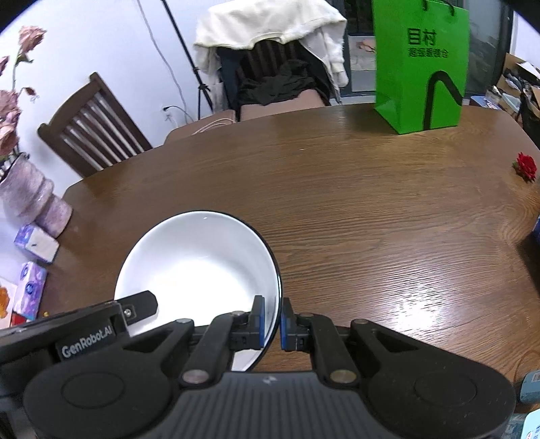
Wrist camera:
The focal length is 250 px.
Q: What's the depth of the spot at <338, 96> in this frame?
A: 1.12 metres
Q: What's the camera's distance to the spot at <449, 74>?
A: 0.29 metres
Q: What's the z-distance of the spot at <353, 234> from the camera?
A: 0.33 metres
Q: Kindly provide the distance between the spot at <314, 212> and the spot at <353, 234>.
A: 0.07 metres
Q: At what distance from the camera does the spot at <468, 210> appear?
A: 0.30 metres
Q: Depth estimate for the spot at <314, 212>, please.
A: 0.36 metres
